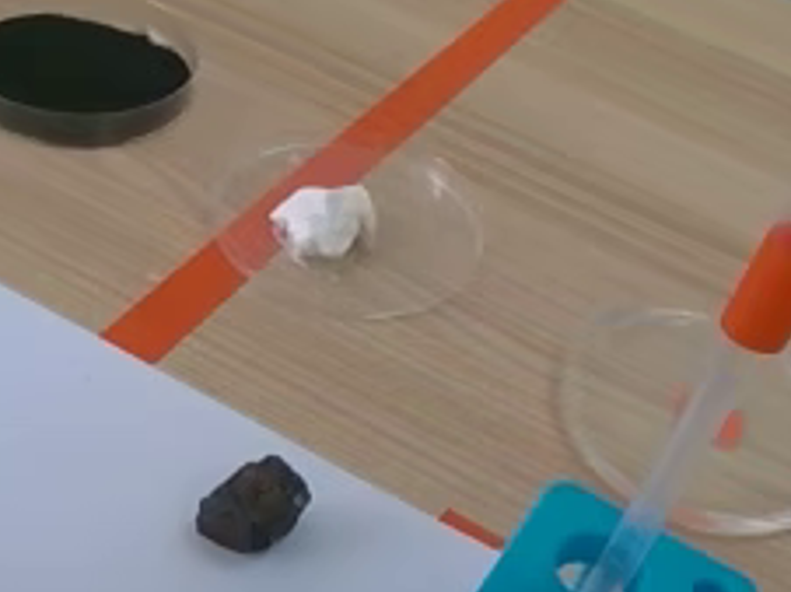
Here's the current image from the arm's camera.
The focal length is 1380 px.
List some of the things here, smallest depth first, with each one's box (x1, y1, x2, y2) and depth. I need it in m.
- dark rock: [196, 455, 312, 553], 0.353 m
- white eraser: [270, 186, 374, 263], 0.444 m
- clear petri dish: [206, 140, 483, 322], 0.468 m

